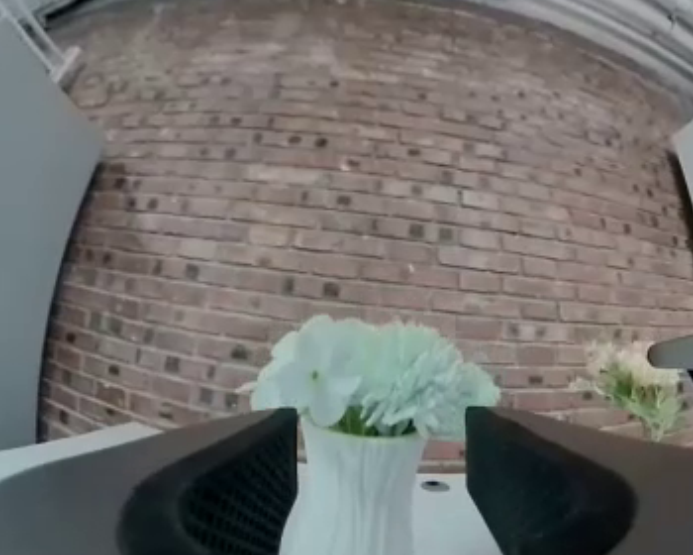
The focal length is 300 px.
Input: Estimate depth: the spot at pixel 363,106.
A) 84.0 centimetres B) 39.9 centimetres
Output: A)
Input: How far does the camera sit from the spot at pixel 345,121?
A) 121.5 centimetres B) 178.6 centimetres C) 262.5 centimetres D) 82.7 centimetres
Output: D)
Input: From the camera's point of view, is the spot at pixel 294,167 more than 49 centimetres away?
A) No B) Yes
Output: B)
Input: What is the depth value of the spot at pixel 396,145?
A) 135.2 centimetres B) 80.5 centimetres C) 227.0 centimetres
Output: B)
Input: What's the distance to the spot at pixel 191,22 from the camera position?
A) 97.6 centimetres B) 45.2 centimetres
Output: A)
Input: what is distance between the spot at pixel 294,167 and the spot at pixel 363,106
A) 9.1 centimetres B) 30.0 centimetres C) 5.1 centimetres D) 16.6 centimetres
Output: B)
